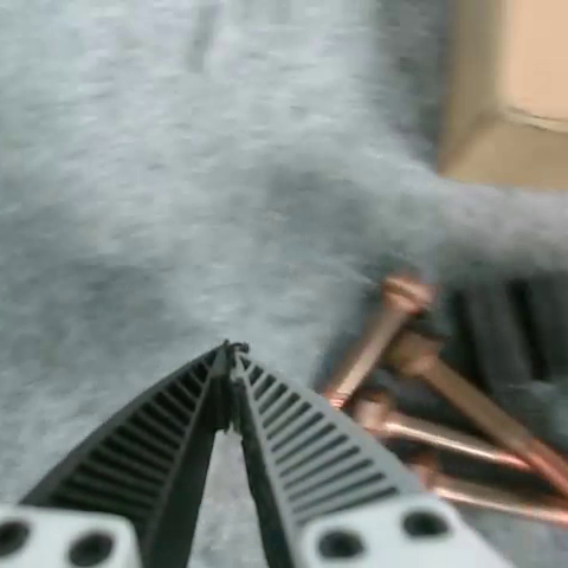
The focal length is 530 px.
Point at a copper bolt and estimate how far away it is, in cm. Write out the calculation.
Pixel: (407, 296)
Endpoints: (329, 383), (417, 279)
Size in pixels = sqrt((417 - 329)^2 + (383 - 279)^2) = 136 px
Real size: about 4.5 cm
Distance from the camera = focal length * real size / size in pixels = 530 * 4.5 / 136 = 17.5 cm
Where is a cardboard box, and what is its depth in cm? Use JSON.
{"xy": [536, 107], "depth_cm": 15.0}
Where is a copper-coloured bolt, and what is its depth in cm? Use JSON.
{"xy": [549, 509], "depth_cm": 16.2}
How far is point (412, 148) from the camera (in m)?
0.200
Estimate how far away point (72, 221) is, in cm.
20.0
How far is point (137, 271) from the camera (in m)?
0.195
